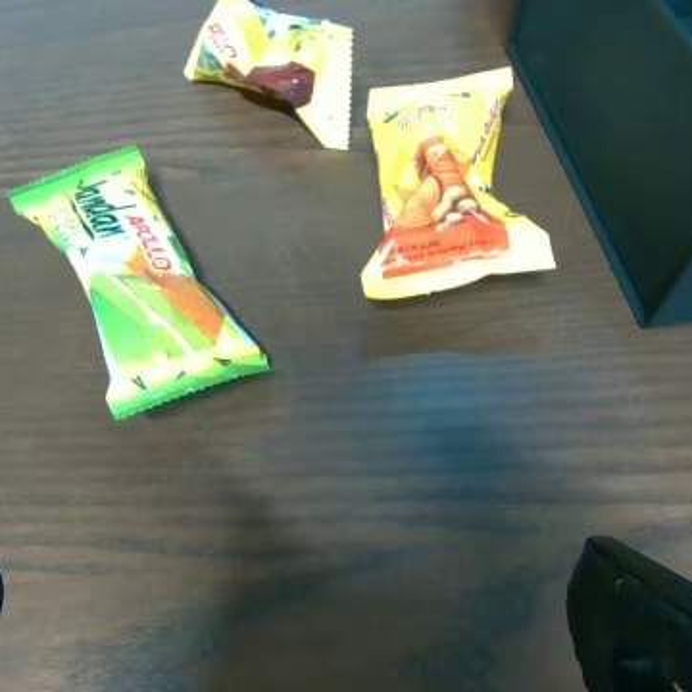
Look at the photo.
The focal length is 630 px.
Ignoring sideways offset, the green packet near column 179, row 346 is ahead of the fingertips along the tool axis by 12.0 centimeters.
Aiming the end effector at the crinkly yellow snack packet near column 277, row 54 requires, in the camera image, a move up.
From the viewpoint of this photo, the crinkly yellow snack packet near column 277, row 54 is 28.9 centimeters away.
Taken left-right from the claw, the green packet near column 179, row 346 is located 3.3 centimeters to the left.
